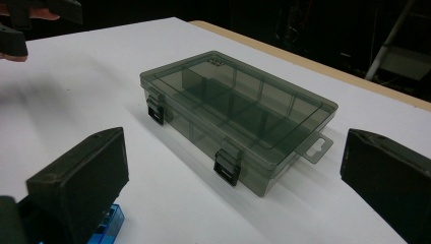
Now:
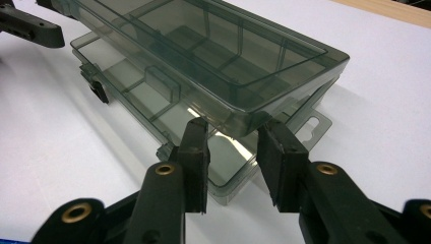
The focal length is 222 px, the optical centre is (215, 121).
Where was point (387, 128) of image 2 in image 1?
hidden
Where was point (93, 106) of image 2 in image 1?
[149, 126]
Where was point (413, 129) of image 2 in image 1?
hidden
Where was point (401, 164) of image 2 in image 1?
hidden
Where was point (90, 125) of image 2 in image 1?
[150, 139]
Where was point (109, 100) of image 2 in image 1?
[164, 122]
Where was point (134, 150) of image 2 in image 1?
[188, 159]
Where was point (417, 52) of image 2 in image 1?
[381, 110]
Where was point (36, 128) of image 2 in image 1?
hidden
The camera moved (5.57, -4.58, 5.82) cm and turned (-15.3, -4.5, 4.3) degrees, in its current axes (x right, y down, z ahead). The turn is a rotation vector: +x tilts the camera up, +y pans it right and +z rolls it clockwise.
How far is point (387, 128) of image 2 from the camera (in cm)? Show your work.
Same point in image 1: hidden, so can't triangulate
Depth by eye ≈ 17.5 cm
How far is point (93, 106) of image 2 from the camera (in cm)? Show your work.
Same point in image 1: (149, 126)
Lens distortion: small
With the camera's turn undone = (149, 126) rotated by (15.3, 4.5, -4.3) degrees = (164, 71)
Shift in x = 164 − 93 = 71 px
Pixels from centre = 164 − 215 = -51 px
Depth = (focal length × move right − pixels from centre × move ahead) / shift = (222 × 5.57 − (-51) × 5.82) / 71 = (1236.54 − (-296.82)) / 71 = 1533.36 / 71 = 21.6 cm
